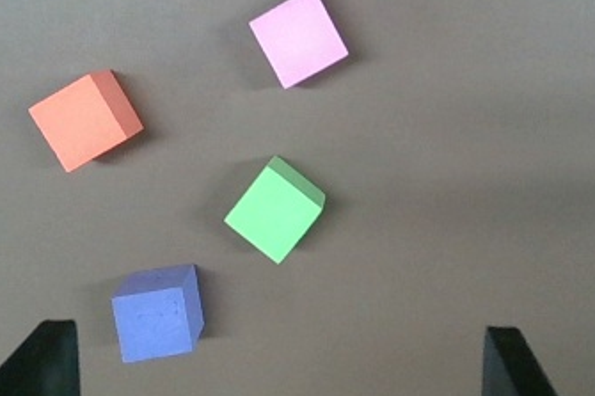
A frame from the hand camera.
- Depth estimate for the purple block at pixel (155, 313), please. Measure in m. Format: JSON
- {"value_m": 0.587}
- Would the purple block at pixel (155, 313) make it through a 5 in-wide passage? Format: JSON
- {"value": true}
